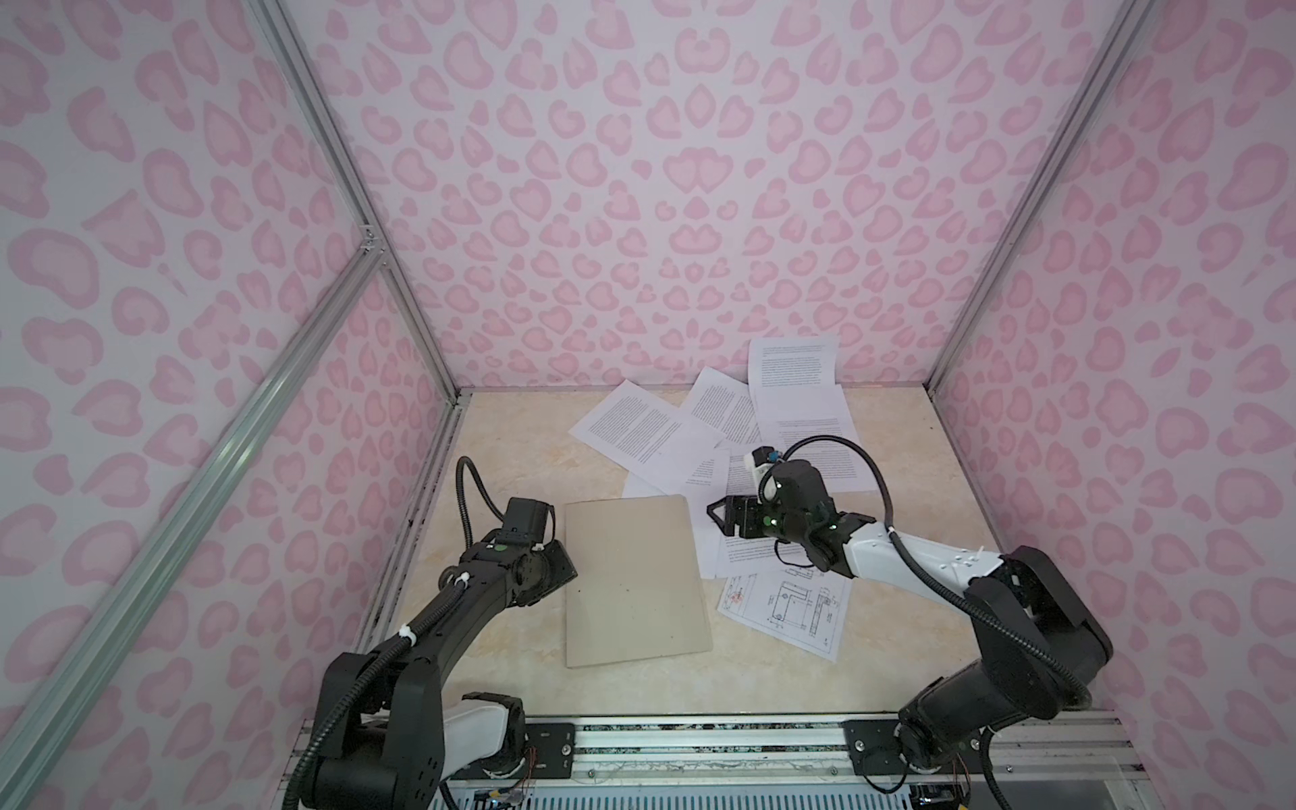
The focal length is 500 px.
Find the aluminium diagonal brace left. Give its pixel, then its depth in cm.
(123, 574), 51.9 cm
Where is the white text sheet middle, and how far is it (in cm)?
(713, 388), 123.4 cm
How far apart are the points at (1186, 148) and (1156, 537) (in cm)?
52.7
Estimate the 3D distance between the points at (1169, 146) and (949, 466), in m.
0.616
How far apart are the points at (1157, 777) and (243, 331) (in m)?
1.413
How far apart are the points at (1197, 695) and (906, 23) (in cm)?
100.7
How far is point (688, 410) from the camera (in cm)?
118.7
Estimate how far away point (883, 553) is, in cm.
59.4
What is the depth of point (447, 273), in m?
1.029
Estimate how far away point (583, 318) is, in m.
1.116
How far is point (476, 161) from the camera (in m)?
0.868
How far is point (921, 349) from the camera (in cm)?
118.6
